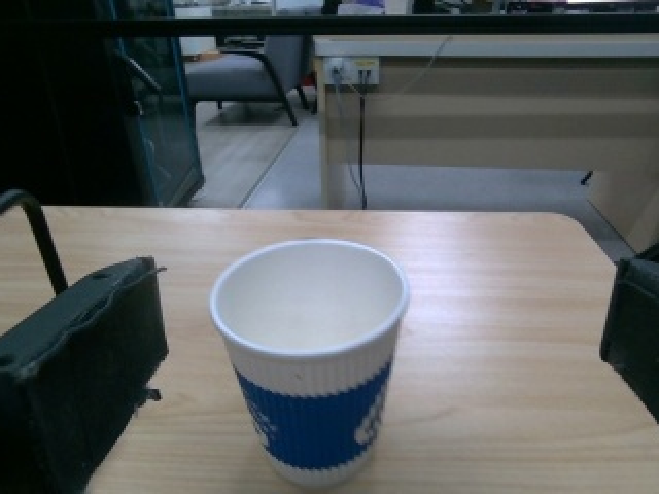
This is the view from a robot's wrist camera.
Depth-wise, how much farther is the spot at x=108, y=167 than the spot at x=365, y=431?
That's about 48.8 inches.
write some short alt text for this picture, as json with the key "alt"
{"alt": "an empty white paper cup with a blue band on a light wood table, seen between two dark gripper fingers"}
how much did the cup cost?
can't tell the price from a photo.
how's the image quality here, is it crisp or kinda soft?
kinda soft and a bit grainy
How far would I have to move to get from the desk at pixel x=528, y=103 to the cup at pixel x=311, y=355 in a straight line?
My estimate is 57.2 inches.
Find how much deeper the desk at pixel x=528, y=103 is than the cup at pixel x=311, y=355 in this image.
Roughly 48.0 inches farther from the camera.
For the spot at x=235, y=330 and the spot at x=114, y=58, whose distance to the camera is larger?
The spot at x=114, y=58 is more distant.
